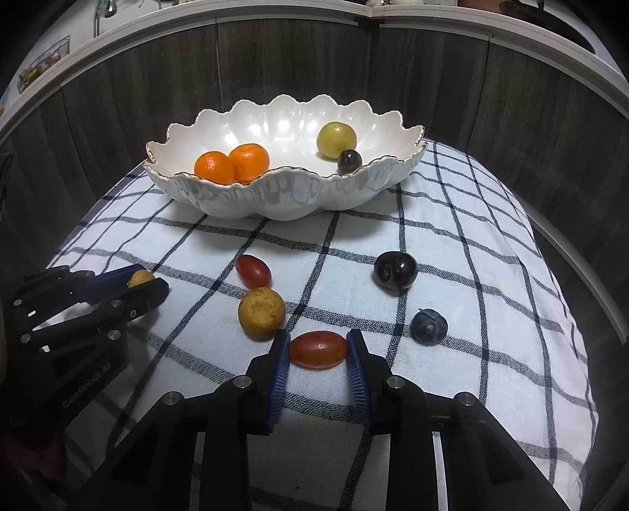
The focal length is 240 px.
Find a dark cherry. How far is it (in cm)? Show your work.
Pixel: (396, 270)
Edges: (396, 251), (396, 289)
Apparent span = 289 − 251 = 38 px
Physical span ≈ 2.3 cm
Depth = focal length × physical span / apparent span = 240 × 2.3 / 38 = 14.5 cm
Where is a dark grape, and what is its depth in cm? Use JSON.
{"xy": [350, 160], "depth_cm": 22.7}
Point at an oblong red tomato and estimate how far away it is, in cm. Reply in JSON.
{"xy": [319, 348], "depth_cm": 11.2}
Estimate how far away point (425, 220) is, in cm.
20.1
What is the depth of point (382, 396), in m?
0.07
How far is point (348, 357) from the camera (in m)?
0.11
